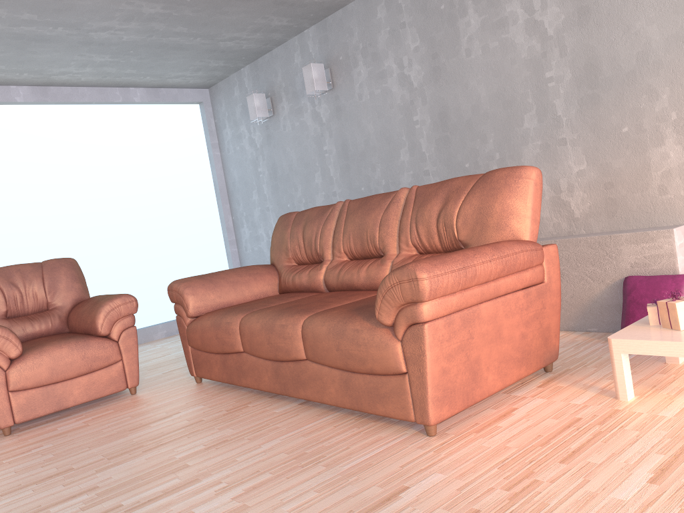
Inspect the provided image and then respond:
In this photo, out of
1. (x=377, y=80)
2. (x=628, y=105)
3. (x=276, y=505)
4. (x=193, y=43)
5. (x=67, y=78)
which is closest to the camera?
(x=276, y=505)

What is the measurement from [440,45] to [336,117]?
1.17m

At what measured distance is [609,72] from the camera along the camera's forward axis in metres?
3.16

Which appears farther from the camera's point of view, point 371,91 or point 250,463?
point 371,91

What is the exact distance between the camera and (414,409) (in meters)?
2.20

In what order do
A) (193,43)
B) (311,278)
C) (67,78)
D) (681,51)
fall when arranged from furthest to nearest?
(67,78), (193,43), (311,278), (681,51)

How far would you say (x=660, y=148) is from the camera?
3.03 metres

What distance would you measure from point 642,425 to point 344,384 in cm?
112

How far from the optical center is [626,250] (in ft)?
10.1

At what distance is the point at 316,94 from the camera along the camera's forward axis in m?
4.90

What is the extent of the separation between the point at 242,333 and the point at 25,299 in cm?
175

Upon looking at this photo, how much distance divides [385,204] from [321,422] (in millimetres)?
1261

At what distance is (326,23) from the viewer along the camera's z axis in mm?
4763

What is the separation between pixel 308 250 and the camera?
372cm

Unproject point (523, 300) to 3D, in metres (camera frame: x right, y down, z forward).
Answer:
(0.76, 0.18, 2.48)

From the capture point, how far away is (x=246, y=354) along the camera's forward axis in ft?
10.2

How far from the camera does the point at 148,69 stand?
5.32 m

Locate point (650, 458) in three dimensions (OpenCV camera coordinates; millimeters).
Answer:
(912, 597, 1749)

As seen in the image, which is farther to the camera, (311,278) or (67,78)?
(67,78)

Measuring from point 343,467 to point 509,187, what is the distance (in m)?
1.40

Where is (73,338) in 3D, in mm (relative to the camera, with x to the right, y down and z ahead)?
(-1585, 484, 3501)

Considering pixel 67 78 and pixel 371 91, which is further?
pixel 67 78

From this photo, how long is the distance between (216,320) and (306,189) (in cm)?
228
